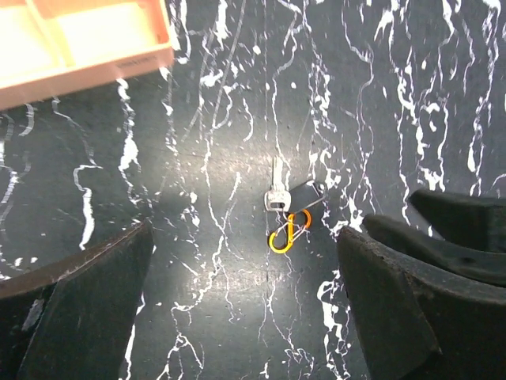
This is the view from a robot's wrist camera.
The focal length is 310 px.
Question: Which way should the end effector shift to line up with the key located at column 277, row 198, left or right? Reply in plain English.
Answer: Right!

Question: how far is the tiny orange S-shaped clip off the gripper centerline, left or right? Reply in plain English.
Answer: About 1.7 inches right.

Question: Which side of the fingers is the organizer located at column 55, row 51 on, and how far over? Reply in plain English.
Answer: 5.4 inches left or so.

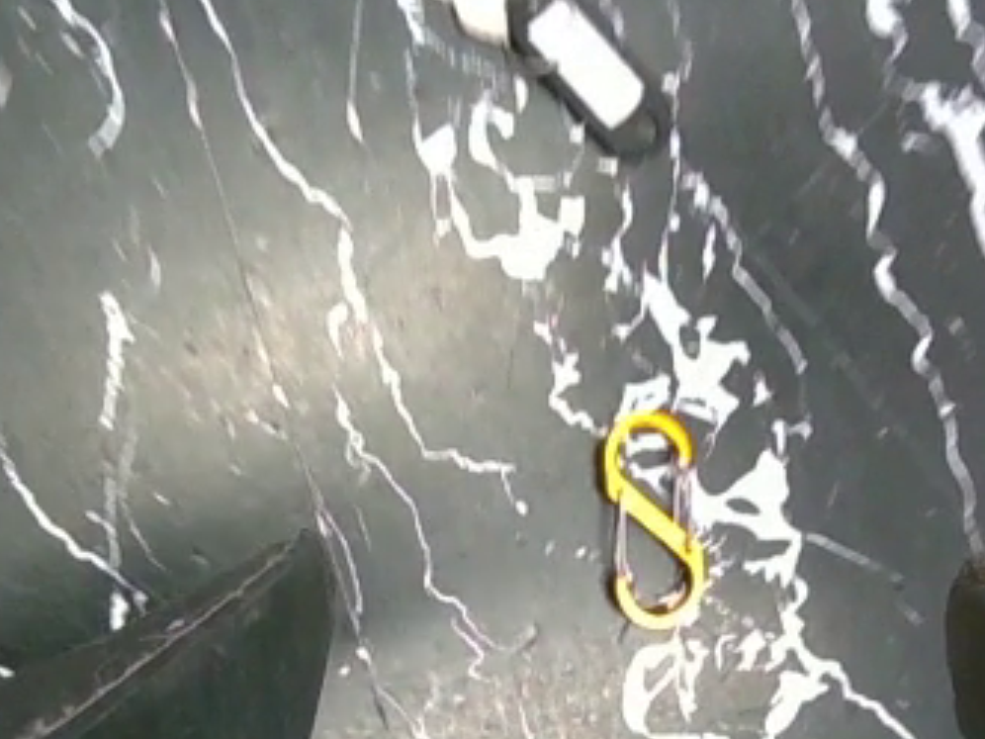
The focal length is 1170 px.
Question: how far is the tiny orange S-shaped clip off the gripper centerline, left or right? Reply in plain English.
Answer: About 0.1 inches left.

